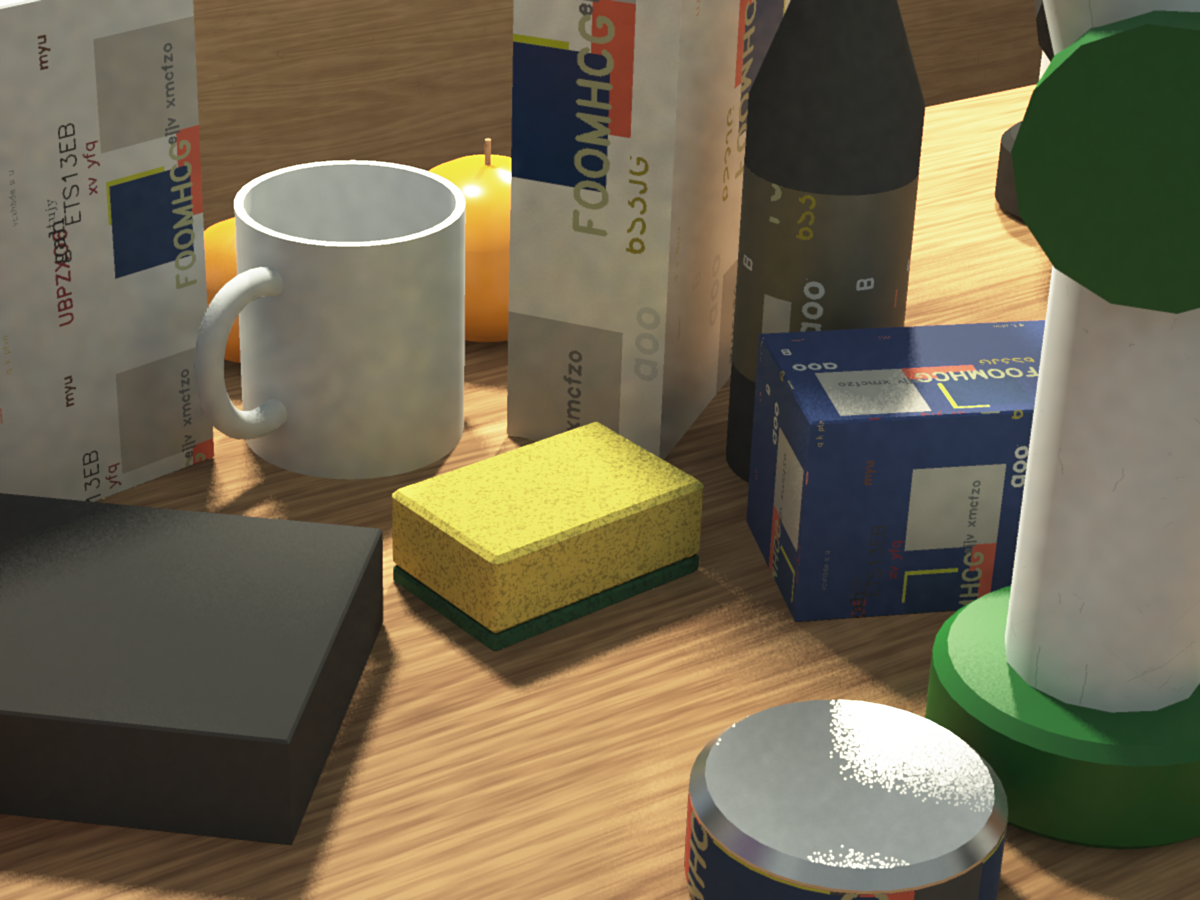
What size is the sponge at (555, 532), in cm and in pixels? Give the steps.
Physical size: about 10.4 cm
Opposite edges: (402, 585), (701, 483)
Size in pixels = sqrt((701 - 402)^2 + (585 - 483)^2) = 316 px
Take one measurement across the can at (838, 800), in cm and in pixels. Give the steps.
Physical size: about 8.4 cm
Opposite edges: (688, 800), (1006, 800)
Size in pixels = 1006 - 688 = 318 px
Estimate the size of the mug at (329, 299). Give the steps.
Physical size: about 11.9 cm
Opposite edges: (329, 162), (329, 477)
Size in pixels = 477 - 162 = 315 px
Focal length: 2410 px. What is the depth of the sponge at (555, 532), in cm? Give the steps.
Distance from the camera = focal length * physical size / size in pixels = 2410 * 10.4 / 316 = 79.3 cm
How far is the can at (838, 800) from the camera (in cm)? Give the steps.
Distance from the camera = focal length * physical size / size in pixels = 2410 * 8.4 / 318 = 63.7 cm
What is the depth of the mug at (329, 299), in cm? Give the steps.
Distance from the camera = focal length * physical size / size in pixels = 2410 * 11.9 / 315 = 91.0 cm
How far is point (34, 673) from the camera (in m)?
0.676
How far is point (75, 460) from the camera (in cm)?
82.3
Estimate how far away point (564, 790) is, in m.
0.694
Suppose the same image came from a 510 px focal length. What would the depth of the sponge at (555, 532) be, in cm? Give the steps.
Distance from the camera = focal length * physical size / size in pixels = 510 * 10.4 / 316 = 16.8 cm
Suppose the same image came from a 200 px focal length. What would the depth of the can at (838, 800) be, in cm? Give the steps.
Distance from the camera = focal length * physical size / size in pixels = 200 * 8.4 / 318 = 5.3 cm
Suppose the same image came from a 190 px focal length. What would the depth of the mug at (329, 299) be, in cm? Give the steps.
Distance from the camera = focal length * physical size / size in pixels = 190 * 11.9 / 315 = 7.2 cm
